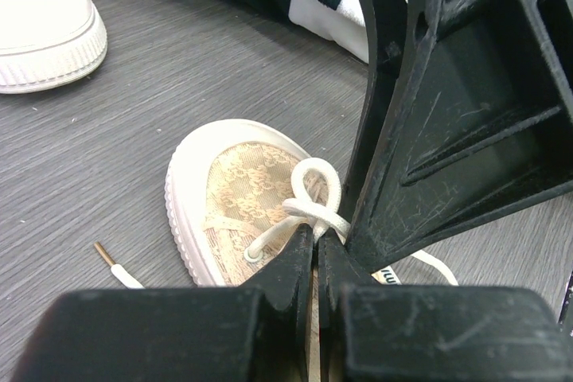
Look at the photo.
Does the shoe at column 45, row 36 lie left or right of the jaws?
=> Left
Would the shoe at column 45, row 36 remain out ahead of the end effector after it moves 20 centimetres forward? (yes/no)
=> No
